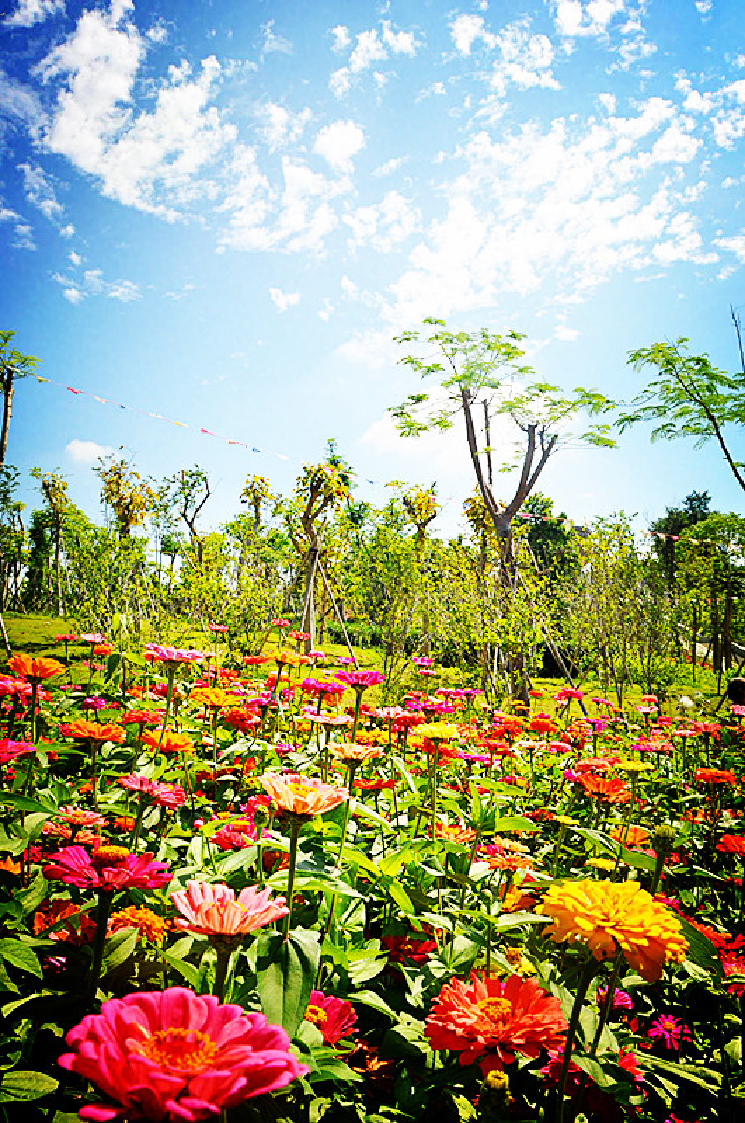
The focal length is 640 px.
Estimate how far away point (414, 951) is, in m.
0.510
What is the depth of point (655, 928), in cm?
33.7
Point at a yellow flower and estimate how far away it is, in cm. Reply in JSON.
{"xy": [616, 922], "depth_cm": 34.3}
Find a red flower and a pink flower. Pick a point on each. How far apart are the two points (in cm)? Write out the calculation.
Red flower: at (495, 1021), depth ≈ 36.2 cm
Pink flower: at (107, 869), depth ≈ 39.2 cm
Gap in the image plane ≈ 24.3 cm
Depth gap = 39.2 - 36.2 = 3.0 cm
Total distance = √(gap in the image plane² + depth gap²) = √(24.3² + 3.0²) = 24.5 cm
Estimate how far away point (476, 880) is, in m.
0.562
